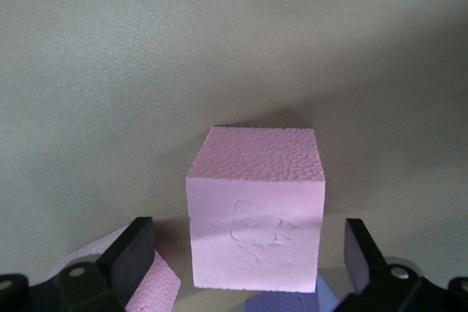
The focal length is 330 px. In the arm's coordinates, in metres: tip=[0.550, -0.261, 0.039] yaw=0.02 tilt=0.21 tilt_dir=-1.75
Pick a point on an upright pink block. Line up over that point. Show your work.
Upright pink block: pixel (256, 215)
Spot straight below the gripper: (249, 236)
Error right in the image ≈ 0.005 m
Error up in the image ≈ 0.022 m
Image right, in the arm's axes = (cos(yaw), sin(yaw)) = (cos(0.02), sin(0.02)) = (1.000, 0.020)
Image up, in the arm's axes = (-sin(yaw), cos(yaw)) = (-0.020, 1.000)
Move = error right × image right + error up × image up = 0.005 × (1.000, 0.020) + 0.022 × (-0.020, 1.000) = (0.005, 0.022) m
New position = tip + move = (0.550, -0.261) + (0.005, 0.022) = (0.555, -0.239) m
Distance to move = √(0.005² + 0.022²) = 0.023 m
Lined up already (within 0.02 m)? 0.023 ≥ 0.02, so no
